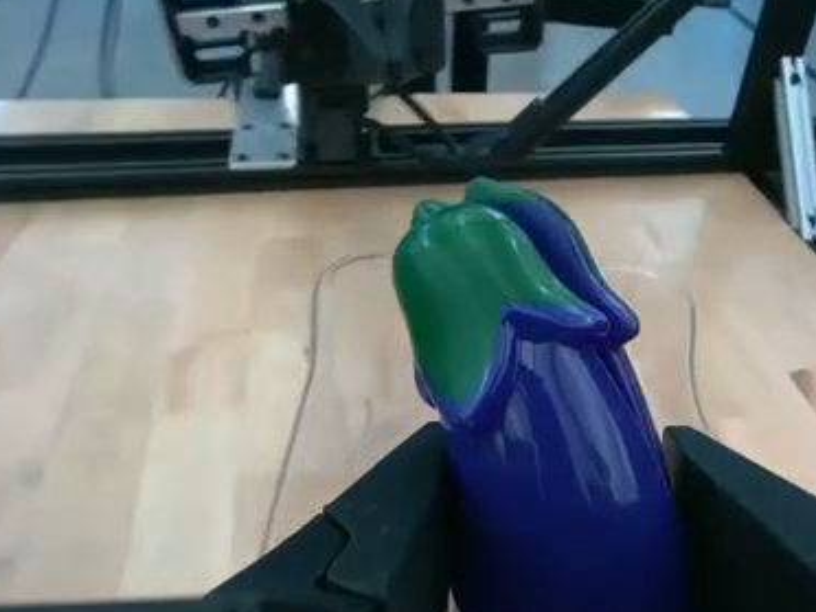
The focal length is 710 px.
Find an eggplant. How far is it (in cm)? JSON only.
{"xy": [553, 485], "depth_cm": 8.6}
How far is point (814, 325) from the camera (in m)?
0.49
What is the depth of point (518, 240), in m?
0.10
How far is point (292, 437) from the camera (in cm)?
38.0
